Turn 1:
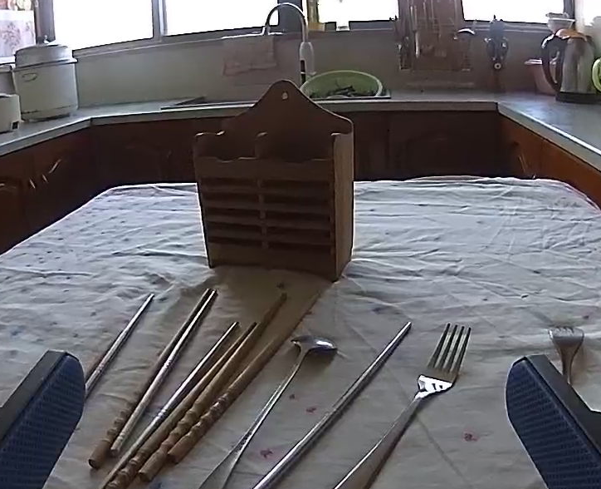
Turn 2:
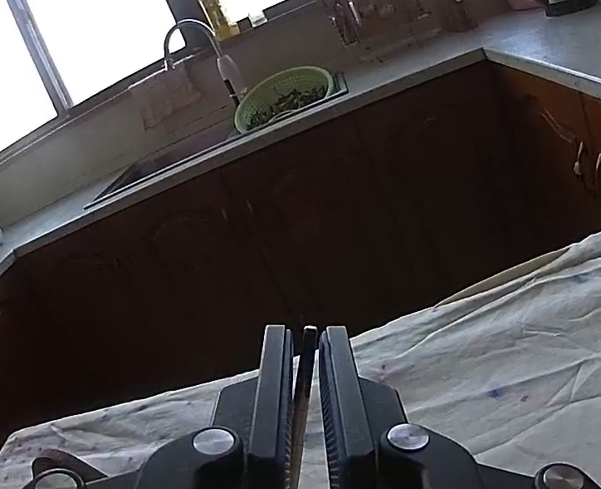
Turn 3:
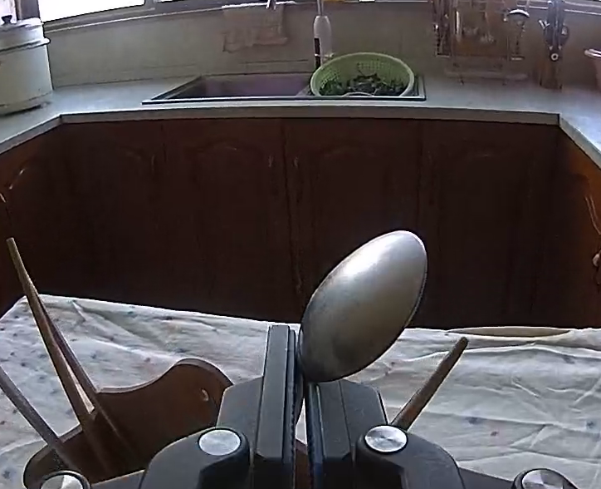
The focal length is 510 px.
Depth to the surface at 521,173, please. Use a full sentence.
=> Along the camera's viewing axis, the surface at 521,173 is 1212 mm out.
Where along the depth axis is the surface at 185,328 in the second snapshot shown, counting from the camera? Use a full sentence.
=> The camera's distance to the surface at 185,328 in the second snapshot shown comes out to 1464 mm.
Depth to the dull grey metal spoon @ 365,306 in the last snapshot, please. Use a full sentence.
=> The camera sees the dull grey metal spoon @ 365,306 in the last snapshot at a depth of 101 mm.
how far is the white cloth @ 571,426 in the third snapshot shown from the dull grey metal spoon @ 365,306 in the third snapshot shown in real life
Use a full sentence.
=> The dull grey metal spoon @ 365,306 in the third snapshot shown and the white cloth @ 571,426 in the third snapshot shown sit about 378 mm from each other.
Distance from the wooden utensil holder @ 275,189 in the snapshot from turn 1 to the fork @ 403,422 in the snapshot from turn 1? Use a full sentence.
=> The segment joining the fork @ 403,422 in the snapshot from turn 1 and the wooden utensil holder @ 275,189 in the snapshot from turn 1 has a length of 261 mm.
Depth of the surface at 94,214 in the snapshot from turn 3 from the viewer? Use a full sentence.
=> The photo places the surface at 94,214 in the snapshot from turn 3 at a depth of 1557 mm.
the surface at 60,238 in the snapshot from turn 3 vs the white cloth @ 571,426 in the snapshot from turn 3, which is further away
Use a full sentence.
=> Between the surface at 60,238 in the snapshot from turn 3 and the white cloth @ 571,426 in the snapshot from turn 3, the more distant from the lens is the surface at 60,238 in the snapshot from turn 3.
